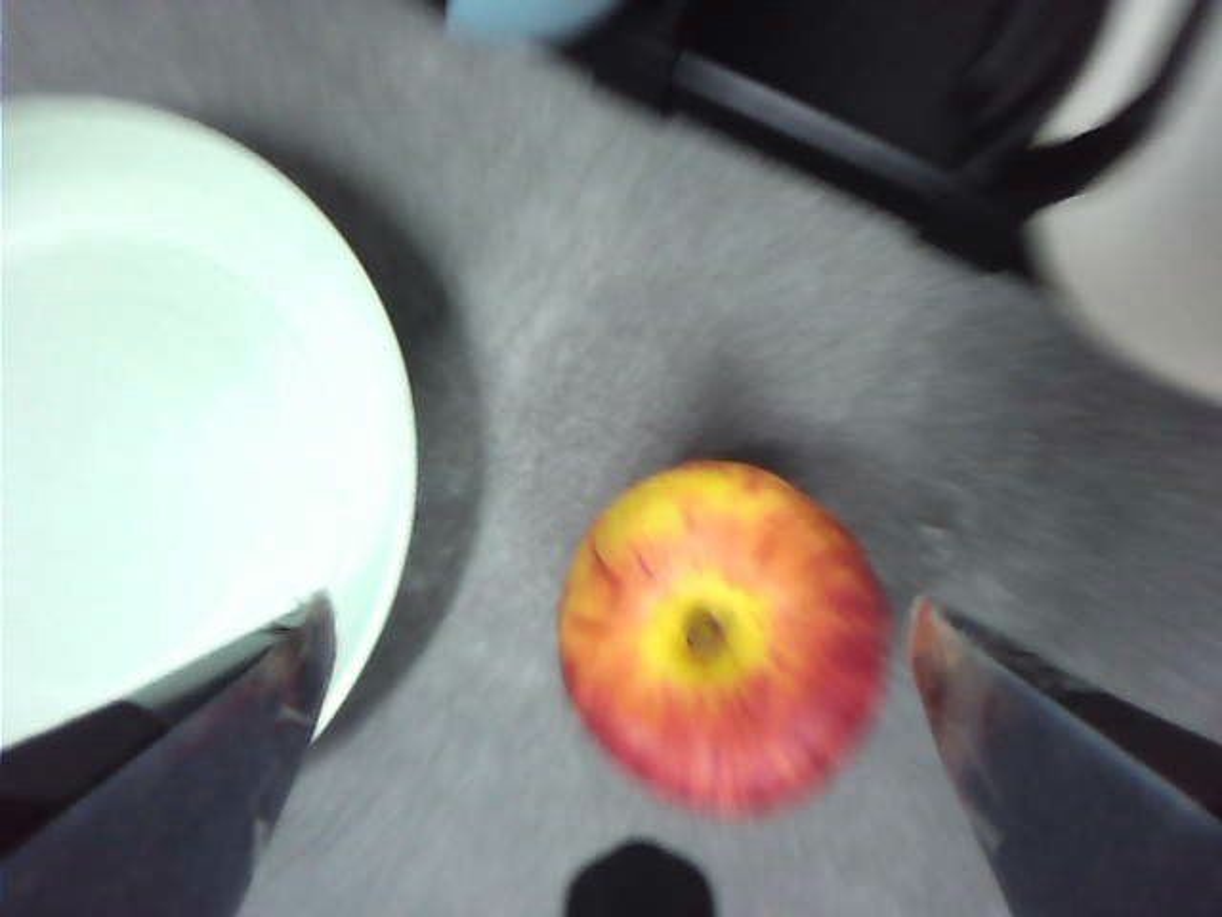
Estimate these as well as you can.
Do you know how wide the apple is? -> 7 centimeters
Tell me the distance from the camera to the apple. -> 17 centimeters
